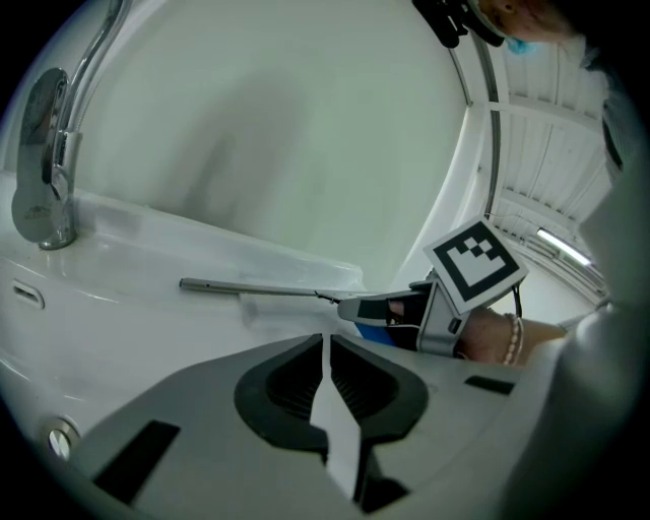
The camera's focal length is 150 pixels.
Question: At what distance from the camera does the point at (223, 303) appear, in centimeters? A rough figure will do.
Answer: 15 centimeters.

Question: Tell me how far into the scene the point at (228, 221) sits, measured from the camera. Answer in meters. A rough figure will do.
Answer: 0.35 meters.

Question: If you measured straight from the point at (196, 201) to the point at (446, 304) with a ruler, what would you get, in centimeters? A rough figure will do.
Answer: 47 centimeters.

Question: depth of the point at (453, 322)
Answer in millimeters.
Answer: 92 millimeters.

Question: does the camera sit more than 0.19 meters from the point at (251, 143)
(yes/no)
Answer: Yes.

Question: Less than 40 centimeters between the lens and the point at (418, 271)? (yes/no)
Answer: No.

